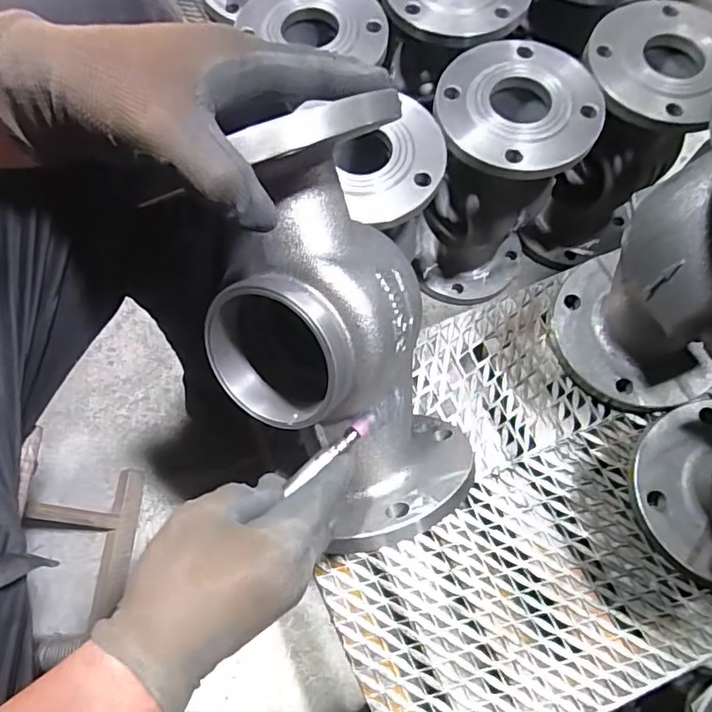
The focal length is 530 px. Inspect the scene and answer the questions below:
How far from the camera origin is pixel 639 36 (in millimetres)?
685

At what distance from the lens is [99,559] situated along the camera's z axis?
0.659m

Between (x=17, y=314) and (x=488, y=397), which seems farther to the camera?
(x=488, y=397)

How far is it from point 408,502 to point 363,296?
0.155 m

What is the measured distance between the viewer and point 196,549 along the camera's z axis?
10.39 inches

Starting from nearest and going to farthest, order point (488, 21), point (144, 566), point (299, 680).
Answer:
point (144, 566)
point (299, 680)
point (488, 21)

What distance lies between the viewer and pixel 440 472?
40.2 centimetres

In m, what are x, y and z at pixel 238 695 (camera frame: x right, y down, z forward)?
(-0.145, 0.421, 0.598)

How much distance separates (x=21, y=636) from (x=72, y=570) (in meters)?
0.353

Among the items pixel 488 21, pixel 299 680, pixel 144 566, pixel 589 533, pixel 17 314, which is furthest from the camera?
pixel 488 21

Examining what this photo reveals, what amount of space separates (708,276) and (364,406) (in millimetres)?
262

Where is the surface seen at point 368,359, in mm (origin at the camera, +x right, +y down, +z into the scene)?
(7, 4, 336)

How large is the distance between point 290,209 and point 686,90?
530mm

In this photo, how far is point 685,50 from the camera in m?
0.652

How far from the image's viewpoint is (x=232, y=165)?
0.865 ft

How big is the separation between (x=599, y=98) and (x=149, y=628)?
25.95 inches

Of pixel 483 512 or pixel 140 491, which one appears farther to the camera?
pixel 140 491

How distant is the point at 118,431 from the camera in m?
0.728

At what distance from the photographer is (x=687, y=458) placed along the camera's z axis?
518 mm

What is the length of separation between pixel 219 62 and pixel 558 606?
50.0cm

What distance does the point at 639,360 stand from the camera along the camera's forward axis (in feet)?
1.824

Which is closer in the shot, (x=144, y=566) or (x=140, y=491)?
(x=144, y=566)

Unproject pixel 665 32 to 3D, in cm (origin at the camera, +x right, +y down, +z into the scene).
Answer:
(35.3, -36.6, 67.8)
